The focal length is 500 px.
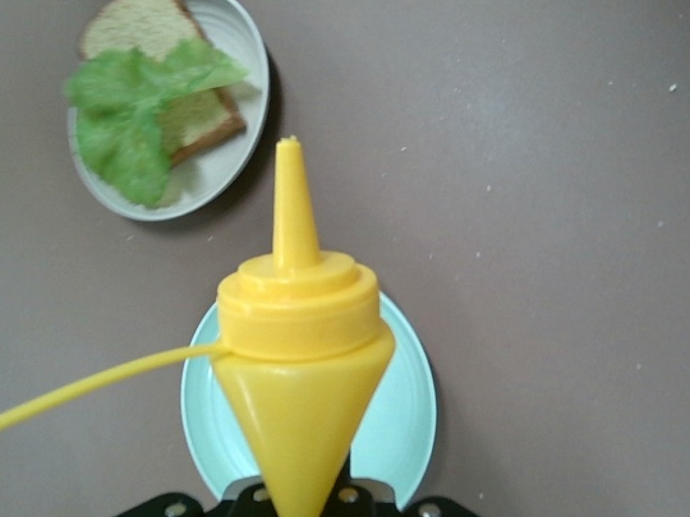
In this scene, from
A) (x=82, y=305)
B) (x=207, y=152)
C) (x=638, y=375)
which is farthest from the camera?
(x=82, y=305)

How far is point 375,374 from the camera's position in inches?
4.41

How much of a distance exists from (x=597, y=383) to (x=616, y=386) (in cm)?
1.1

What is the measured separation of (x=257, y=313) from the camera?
105 millimetres

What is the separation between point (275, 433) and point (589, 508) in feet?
0.939

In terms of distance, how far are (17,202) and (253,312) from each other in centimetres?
50.8

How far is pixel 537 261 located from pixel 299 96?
225 millimetres

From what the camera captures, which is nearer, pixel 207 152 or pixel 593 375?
pixel 593 375

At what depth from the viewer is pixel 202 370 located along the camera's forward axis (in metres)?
0.389

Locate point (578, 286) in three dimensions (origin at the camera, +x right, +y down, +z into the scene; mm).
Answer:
(152, 18, 319)

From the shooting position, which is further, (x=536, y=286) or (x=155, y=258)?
(x=155, y=258)

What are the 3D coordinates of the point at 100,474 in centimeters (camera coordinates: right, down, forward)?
(-21.9, 19.4, 43.6)

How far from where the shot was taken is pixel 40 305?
479 millimetres

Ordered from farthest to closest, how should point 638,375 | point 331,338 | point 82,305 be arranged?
1. point 82,305
2. point 638,375
3. point 331,338

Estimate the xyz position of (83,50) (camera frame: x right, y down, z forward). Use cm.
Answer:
(-22.3, -17.7, 43.0)

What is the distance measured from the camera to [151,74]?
399 mm

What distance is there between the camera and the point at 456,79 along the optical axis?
0.362 metres

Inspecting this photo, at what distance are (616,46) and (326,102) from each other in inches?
8.13

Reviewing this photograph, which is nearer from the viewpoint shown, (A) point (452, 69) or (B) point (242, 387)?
(B) point (242, 387)

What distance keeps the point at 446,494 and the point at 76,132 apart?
42.2cm

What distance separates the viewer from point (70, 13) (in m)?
0.500

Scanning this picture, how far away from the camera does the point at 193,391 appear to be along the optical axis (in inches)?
15.20

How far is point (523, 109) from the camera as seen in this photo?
34.3 cm
